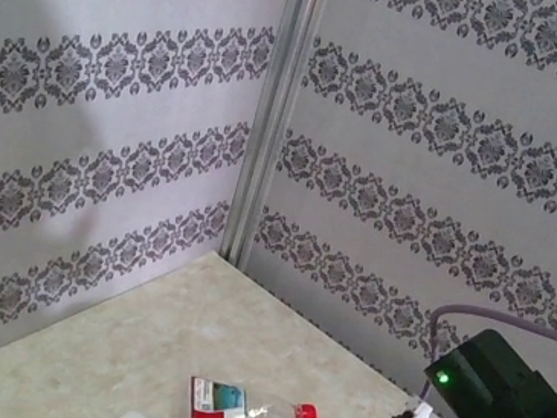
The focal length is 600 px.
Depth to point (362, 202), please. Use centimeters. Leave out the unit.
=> 85
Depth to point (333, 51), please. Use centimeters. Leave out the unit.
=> 82
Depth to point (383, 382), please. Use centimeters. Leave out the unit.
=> 83
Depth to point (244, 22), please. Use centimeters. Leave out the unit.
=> 77
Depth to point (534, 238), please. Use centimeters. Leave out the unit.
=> 72
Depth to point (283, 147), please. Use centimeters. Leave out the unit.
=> 91
